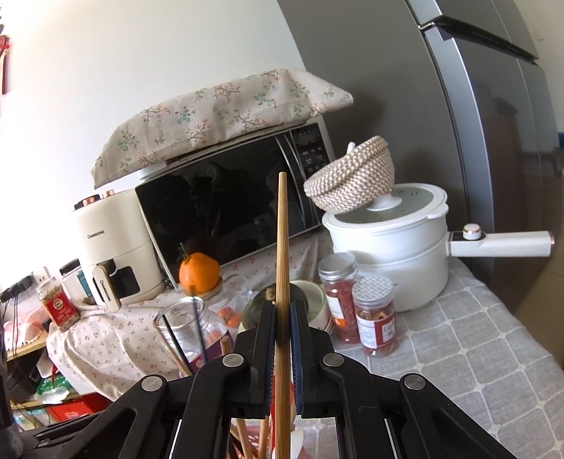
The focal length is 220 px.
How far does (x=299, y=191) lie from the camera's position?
1.982 feet

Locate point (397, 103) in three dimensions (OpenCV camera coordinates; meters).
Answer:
(0.285, -0.331, 0.535)

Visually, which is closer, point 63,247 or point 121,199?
point 121,199

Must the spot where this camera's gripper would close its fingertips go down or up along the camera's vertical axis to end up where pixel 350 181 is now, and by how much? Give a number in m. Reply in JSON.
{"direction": "up", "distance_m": 0.127}

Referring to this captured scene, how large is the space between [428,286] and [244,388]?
1.371 feet

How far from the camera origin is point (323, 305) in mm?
410

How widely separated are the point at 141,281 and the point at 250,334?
0.611m

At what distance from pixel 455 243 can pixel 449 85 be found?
0.316m

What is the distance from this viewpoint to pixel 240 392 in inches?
2.73

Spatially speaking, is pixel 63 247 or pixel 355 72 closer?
pixel 355 72

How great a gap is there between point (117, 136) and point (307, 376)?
21.98 inches

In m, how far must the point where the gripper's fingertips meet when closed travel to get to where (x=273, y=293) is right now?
0.289

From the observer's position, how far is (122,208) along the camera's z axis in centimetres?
55.8

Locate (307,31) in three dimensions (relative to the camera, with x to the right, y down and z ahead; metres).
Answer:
(0.086, -0.728, 0.701)

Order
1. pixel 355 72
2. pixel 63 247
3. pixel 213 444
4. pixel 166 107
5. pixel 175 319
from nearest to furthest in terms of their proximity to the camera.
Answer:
pixel 213 444 → pixel 175 319 → pixel 166 107 → pixel 355 72 → pixel 63 247

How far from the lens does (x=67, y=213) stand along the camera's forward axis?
0.692 metres

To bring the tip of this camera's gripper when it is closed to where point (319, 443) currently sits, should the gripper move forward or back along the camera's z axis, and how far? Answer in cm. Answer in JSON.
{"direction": "forward", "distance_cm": 11.7}

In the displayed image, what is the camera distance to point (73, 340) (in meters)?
0.493

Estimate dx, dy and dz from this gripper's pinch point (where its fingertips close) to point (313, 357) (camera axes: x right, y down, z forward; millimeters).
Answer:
(9, 5, -47)

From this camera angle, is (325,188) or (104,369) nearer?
(325,188)

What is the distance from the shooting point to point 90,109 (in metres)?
0.653

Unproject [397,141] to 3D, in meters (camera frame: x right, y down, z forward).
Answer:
(0.300, -0.251, 0.600)

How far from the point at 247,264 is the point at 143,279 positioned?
0.278 m

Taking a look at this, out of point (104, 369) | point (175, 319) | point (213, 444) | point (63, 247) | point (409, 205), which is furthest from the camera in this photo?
point (63, 247)

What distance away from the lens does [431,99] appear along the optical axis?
433mm

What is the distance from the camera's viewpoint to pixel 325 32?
2.043ft

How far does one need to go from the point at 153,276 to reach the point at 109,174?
0.307 m
